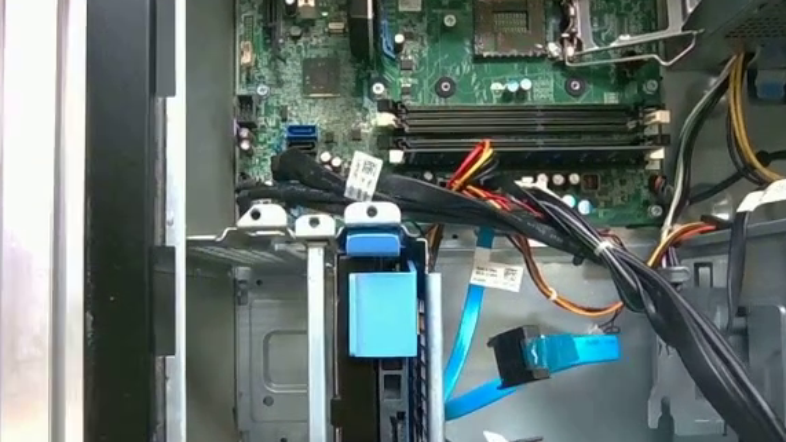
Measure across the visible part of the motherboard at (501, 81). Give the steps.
Real size ~ 24.3 cm
Edges: (238, 81), (660, 81)
Apparent size = 660 - 238 = 422 px
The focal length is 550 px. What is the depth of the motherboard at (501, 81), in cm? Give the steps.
Distance = focal length * real size / apparent size = 550 * 24.3 / 422 = 31.7 cm
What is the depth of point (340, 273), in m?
0.175
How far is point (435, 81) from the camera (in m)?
0.315
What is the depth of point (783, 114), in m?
0.324
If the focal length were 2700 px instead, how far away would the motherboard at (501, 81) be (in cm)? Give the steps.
Distance = focal length * real size / apparent size = 2700 * 24.3 / 422 = 155.5 cm
